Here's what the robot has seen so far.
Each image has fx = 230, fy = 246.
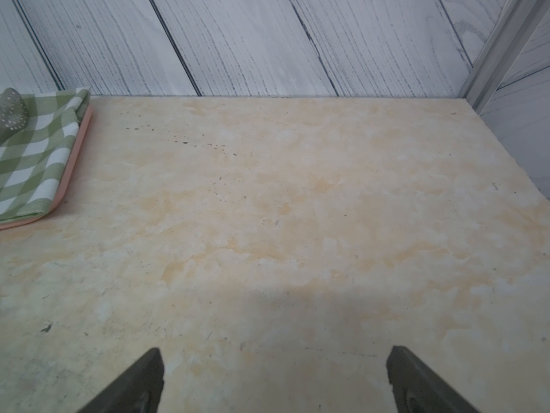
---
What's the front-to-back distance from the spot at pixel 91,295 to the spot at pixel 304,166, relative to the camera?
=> 0.080 metres
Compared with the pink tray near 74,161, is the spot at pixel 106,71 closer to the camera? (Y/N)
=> N
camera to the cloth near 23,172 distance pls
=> 0.245 metres
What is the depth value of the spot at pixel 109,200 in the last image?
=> 0.233 metres
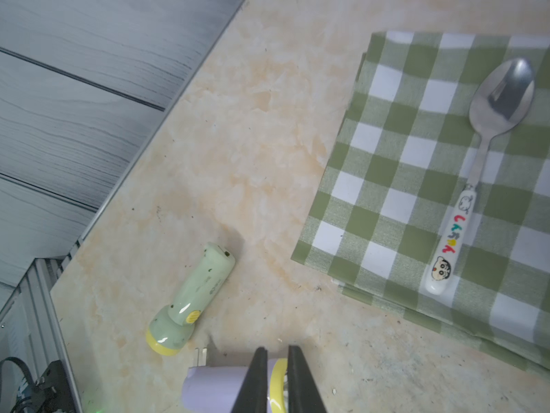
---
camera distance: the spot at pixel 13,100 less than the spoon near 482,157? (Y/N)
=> N
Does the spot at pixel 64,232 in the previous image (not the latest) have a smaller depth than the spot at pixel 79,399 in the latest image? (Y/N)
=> Y
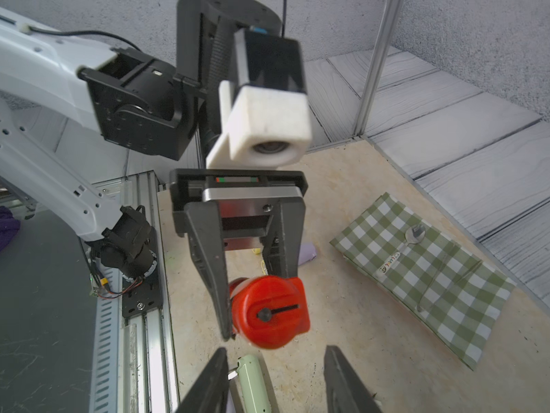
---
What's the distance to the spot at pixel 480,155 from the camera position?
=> 0.529 metres
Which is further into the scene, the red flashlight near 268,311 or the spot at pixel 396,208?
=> the spot at pixel 396,208
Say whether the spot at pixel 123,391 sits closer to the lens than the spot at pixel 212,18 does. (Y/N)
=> N
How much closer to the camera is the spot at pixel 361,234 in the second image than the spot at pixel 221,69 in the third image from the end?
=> 0.146 metres
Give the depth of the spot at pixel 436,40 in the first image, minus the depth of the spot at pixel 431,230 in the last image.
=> -0.219 metres
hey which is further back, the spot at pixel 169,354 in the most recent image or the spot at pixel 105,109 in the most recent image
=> the spot at pixel 169,354 in the most recent image
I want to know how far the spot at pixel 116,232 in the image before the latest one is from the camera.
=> 0.387 metres
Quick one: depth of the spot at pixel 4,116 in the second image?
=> 0.323 metres
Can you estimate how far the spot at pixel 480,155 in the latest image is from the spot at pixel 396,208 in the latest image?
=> 0.209 metres
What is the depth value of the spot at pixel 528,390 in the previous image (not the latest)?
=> 0.149 metres
